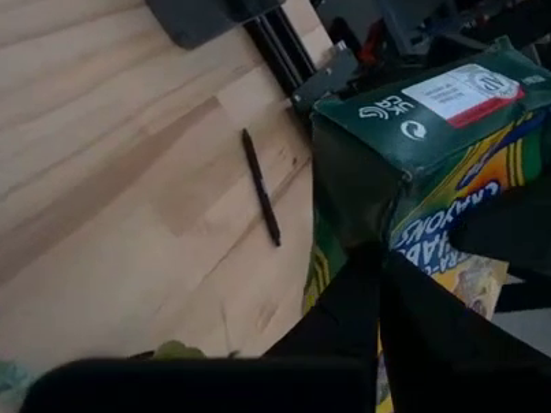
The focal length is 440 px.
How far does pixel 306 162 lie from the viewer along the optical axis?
61.7 centimetres

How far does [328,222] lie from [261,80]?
0.50 m

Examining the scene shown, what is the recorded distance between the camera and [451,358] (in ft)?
0.18

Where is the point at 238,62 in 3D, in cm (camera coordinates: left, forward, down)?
(4.5, 56.4, -18.1)

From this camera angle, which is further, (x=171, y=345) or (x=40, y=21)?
(x=40, y=21)

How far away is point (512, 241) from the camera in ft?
0.41

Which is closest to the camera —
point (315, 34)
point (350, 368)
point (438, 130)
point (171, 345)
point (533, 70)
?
point (350, 368)

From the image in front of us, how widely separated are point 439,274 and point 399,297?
54 mm

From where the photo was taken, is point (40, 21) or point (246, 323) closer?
point (40, 21)

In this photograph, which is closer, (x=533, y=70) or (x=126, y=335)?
(x=533, y=70)

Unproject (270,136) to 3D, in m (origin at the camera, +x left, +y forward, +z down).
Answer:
(0.005, 0.576, -0.091)

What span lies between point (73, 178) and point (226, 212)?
159mm

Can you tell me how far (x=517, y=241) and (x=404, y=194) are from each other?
56 mm

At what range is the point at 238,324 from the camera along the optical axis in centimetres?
47.5

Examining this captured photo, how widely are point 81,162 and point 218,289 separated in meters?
0.17

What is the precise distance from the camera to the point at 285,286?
1.752ft

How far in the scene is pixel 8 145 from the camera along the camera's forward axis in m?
0.36

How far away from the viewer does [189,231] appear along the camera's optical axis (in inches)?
18.06

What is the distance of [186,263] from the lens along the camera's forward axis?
1.471 ft

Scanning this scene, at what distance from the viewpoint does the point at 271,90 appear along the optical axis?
1.962 feet

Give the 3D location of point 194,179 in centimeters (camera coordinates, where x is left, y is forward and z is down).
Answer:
(8.2, 47.8, -2.8)

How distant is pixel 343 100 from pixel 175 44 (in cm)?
43.6

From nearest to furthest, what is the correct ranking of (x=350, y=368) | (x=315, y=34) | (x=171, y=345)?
(x=350, y=368)
(x=171, y=345)
(x=315, y=34)
